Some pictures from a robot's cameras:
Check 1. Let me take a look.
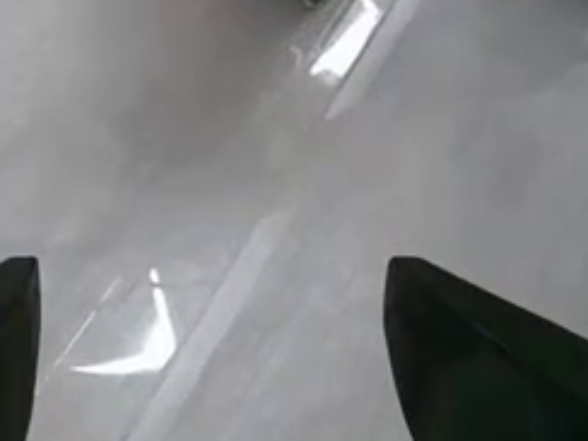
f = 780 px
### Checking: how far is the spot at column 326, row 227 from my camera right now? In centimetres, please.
About 41.1 cm.

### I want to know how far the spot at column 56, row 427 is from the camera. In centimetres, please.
31.9 cm, roughly.

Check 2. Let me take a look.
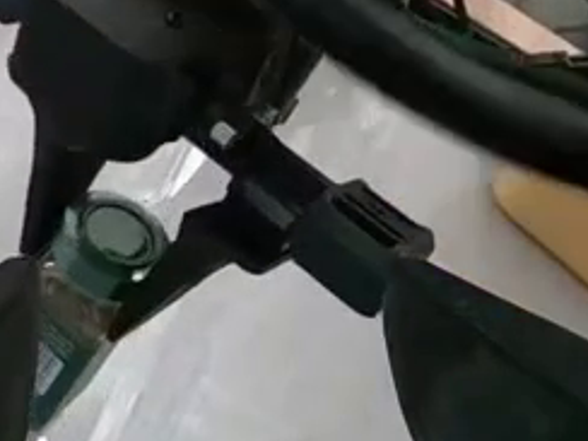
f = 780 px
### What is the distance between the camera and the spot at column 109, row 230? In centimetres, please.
The spot at column 109, row 230 sits about 27.6 cm away.

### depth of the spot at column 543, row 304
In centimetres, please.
It's 60.3 cm away.

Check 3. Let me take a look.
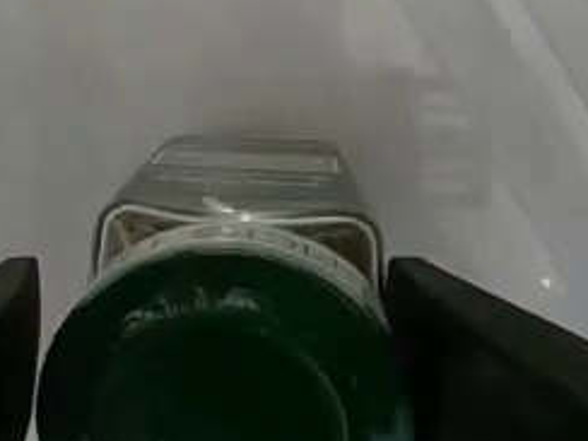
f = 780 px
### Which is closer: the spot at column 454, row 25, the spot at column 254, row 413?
the spot at column 254, row 413

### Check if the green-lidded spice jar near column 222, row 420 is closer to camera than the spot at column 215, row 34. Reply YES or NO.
YES.

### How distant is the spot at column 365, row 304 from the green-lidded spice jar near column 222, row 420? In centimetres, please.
Around 2.1 cm, point to point.

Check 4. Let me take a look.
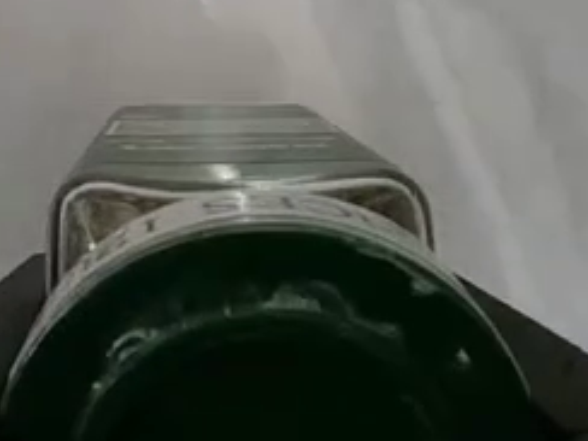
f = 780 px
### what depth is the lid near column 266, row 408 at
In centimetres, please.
The depth is 6.6 cm.

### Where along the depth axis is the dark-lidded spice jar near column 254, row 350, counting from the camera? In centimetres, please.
That's 6.5 cm.

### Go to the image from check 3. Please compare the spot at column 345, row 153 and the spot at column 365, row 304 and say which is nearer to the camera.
Closer: the spot at column 365, row 304

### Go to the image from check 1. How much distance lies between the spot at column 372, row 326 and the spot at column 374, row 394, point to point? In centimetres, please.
Looks like 3.3 cm.

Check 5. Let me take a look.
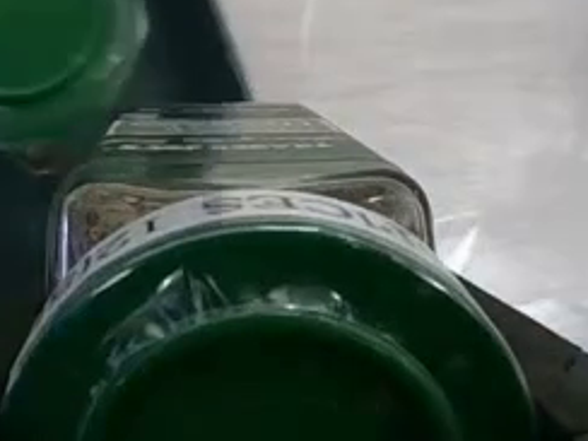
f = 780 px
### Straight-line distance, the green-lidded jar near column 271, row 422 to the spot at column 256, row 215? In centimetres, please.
Somewhere around 1.7 cm.

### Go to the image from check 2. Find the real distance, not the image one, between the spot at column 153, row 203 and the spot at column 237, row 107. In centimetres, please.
Around 25.5 cm, point to point.

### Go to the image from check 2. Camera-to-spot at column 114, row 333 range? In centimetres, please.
Approximately 28.4 cm.

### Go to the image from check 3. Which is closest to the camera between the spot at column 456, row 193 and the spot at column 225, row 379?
The spot at column 225, row 379 is closest.

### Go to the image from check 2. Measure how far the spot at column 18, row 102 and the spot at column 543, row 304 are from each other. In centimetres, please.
Best guess: 39.5 cm.

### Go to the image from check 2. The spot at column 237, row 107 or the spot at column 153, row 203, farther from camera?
The spot at column 153, row 203 is further away.

